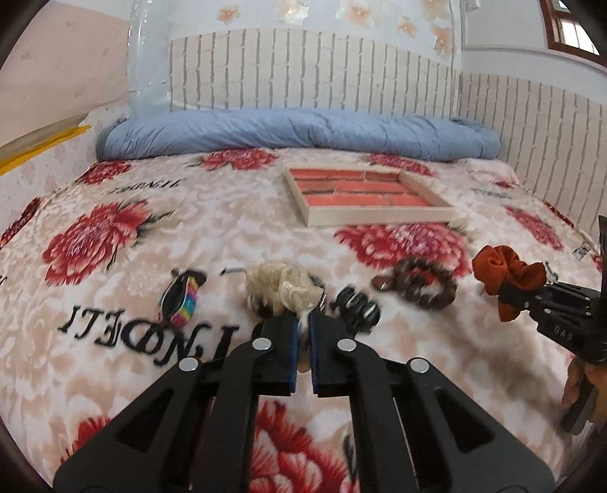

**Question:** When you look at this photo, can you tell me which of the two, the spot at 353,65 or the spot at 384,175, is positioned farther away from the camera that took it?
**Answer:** the spot at 353,65

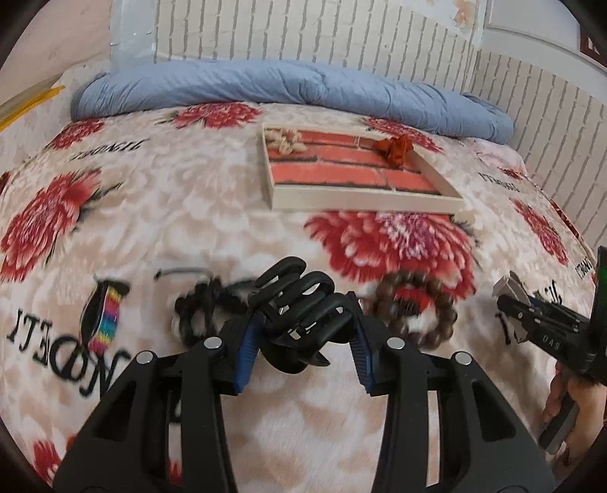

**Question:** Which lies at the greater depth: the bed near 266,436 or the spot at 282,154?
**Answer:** the spot at 282,154

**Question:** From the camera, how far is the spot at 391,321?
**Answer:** approximately 18.2 centimetres

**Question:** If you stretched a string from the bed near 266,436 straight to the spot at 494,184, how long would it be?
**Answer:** approximately 81.4 centimetres

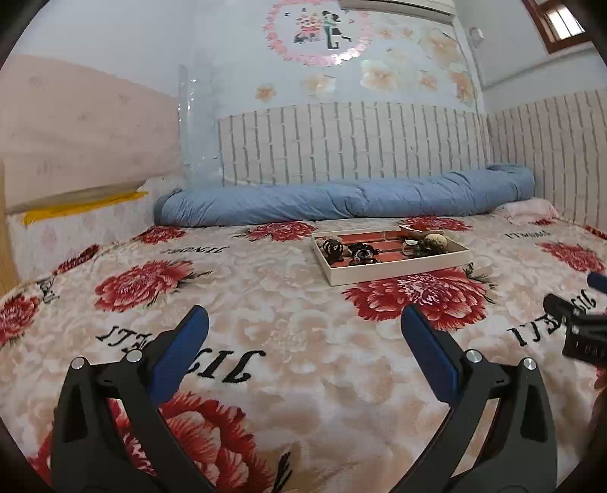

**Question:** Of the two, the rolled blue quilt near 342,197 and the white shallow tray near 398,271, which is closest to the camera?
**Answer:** the white shallow tray

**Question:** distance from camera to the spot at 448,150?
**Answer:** approximately 120.7 centimetres

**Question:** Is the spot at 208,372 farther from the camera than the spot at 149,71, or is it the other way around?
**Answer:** the spot at 149,71

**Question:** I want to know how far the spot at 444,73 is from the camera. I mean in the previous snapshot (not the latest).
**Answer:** approximately 93.3 centimetres

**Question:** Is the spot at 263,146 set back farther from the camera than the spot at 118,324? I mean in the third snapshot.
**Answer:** yes

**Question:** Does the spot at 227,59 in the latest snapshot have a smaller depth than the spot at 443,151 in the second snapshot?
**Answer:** no

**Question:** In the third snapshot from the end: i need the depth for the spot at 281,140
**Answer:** approximately 82.2 centimetres

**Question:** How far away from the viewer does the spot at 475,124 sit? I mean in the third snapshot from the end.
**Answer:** approximately 94.5 centimetres

